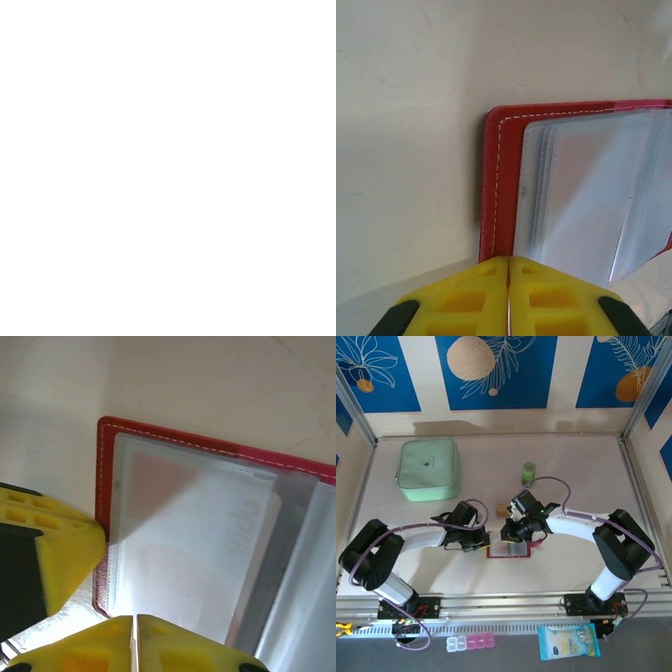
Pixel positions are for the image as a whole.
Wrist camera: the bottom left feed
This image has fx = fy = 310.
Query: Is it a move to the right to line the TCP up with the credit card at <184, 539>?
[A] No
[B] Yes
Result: B
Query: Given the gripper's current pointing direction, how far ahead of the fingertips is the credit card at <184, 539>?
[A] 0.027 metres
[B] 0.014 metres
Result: A
